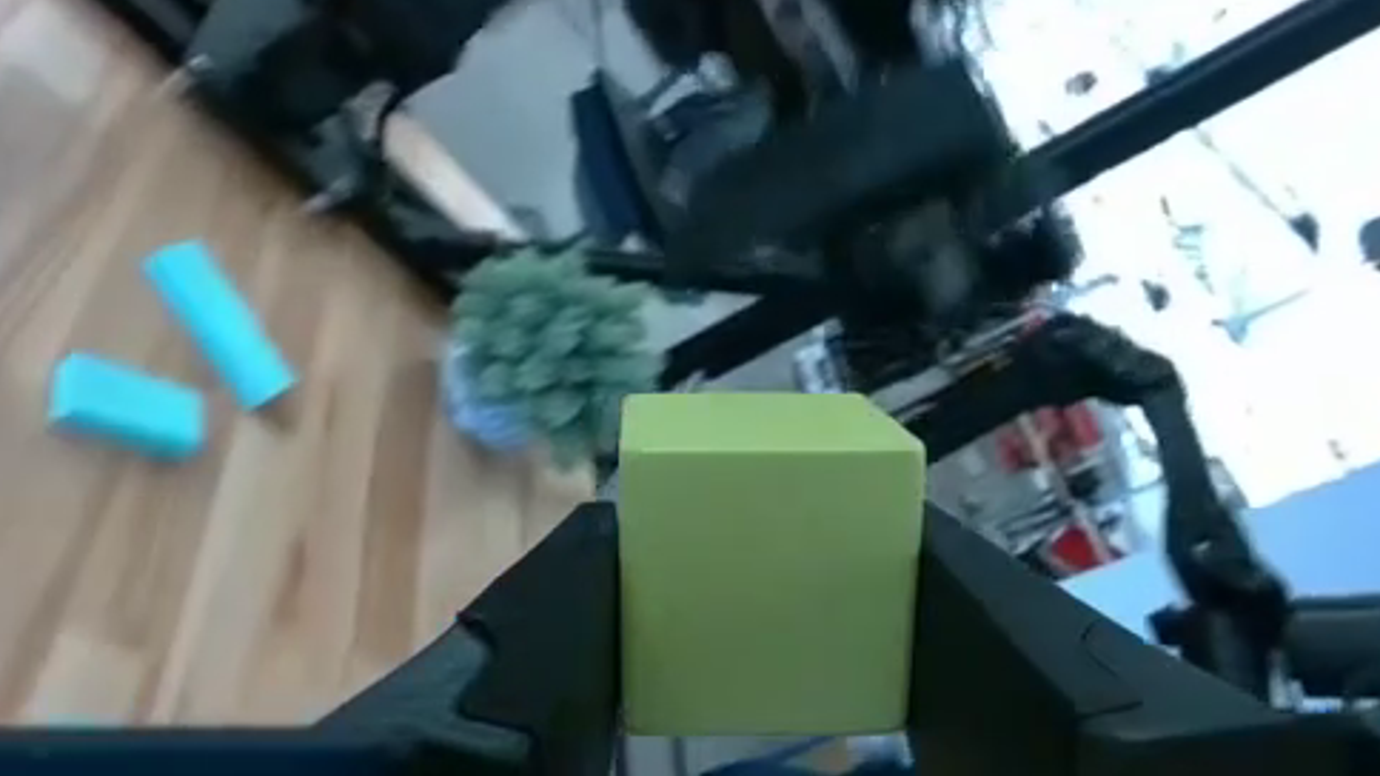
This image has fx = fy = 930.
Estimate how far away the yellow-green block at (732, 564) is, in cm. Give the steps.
Real span ≈ 2.9 cm
Edge pixels: (622, 564), (916, 564)
Span in pixels = 916 − 622 = 294 px
Distance from the camera = focal length × real span ÷ span in pixels = 930 × 2.9 ÷ 294 = 9.2 cm
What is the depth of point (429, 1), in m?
0.52
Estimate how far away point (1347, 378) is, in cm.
329.2
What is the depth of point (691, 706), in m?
0.09
